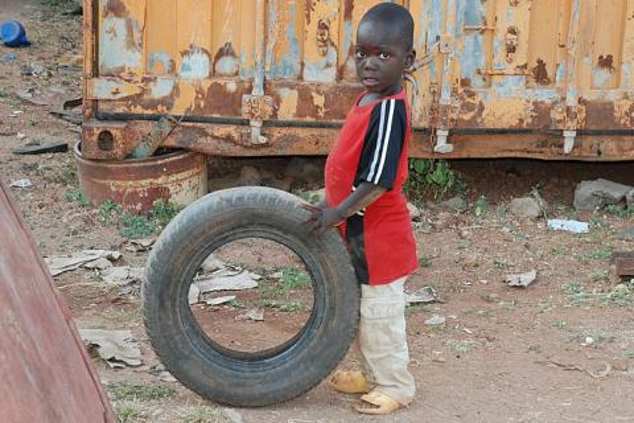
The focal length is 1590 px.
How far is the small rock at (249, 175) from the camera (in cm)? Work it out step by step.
Edge pixels: (238, 177), (260, 177)
Actual size ≈ 15.4 cm
Size in pixels = 260 − 238 = 22 px
Distance = focal length × actual size ÷ size in pixels = 1590 × 15.4 ÷ 22 = 1113.0 cm
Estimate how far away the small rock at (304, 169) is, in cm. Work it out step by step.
Edge pixels: (285, 169), (323, 170)
Actual size ≈ 27.1 cm
Size in pixels = √((323 − 285)² + (170 − 169)²) = 38 px
Distance = focal length × actual size ÷ size in pixels = 1590 × 27.1 ÷ 38 = 1133.9 cm
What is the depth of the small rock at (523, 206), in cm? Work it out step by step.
Edge pixels: (509, 208), (541, 208)
Actual size ≈ 21.5 cm
Size in pixels = 541 − 509 = 32 px
Distance = focal length × actual size ÷ size in pixels = 1590 × 21.5 ÷ 32 = 1068.3 cm
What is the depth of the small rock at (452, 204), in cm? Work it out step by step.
Edge pixels: (440, 204), (467, 204)
Actual size ≈ 18.0 cm
Size in pixels = 467 − 440 = 27 px
Distance = focal length × actual size ÷ size in pixels = 1590 × 18.0 ÷ 27 = 1060.0 cm
